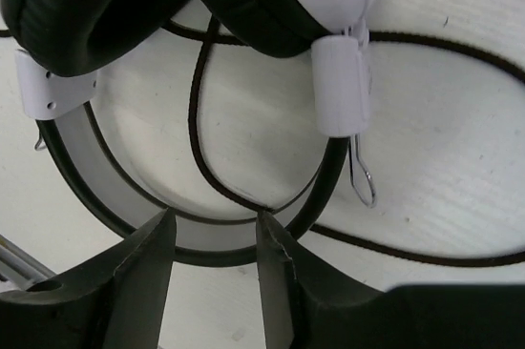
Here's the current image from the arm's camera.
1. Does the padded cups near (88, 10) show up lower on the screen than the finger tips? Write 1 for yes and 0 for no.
0
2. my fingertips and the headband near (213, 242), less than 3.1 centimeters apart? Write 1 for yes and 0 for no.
0
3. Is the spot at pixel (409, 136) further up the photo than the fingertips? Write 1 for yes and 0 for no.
1
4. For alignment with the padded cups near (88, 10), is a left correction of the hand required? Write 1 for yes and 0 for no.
1
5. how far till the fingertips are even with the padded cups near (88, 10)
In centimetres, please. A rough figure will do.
4 centimeters
